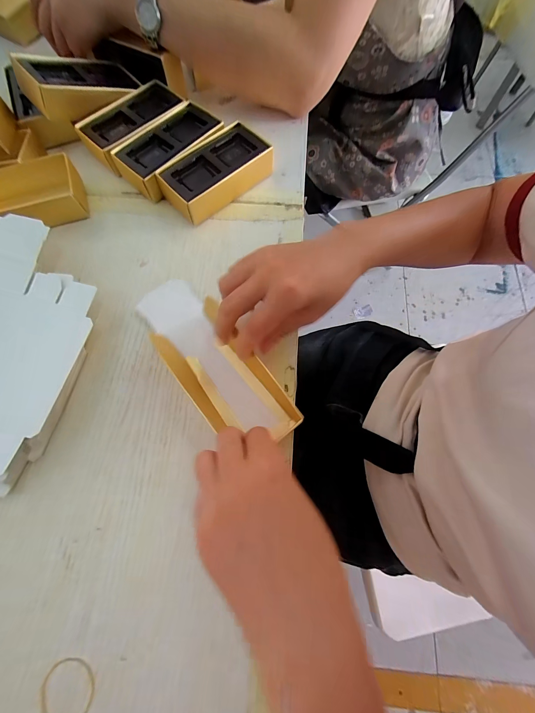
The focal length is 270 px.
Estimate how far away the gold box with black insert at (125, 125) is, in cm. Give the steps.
Opposite edges: (158, 81), (93, 154)
Physical size ≈ 11.4 cm
Apparent size = √((158 - 93)² + (154 - 81)²) = 98 px
Depth = focal length × physical size / apparent size = 270 × 11.4 / 98 = 31.4 cm
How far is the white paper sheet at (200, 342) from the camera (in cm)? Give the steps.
Opposite edges: (153, 289), (274, 434)
Physical size ≈ 17.2 cm
Apparent size = √((274 - 153)² + (434 - 289)²) = 189 px
Depth = focal length × physical size / apparent size = 270 × 17.2 / 189 = 24.6 cm
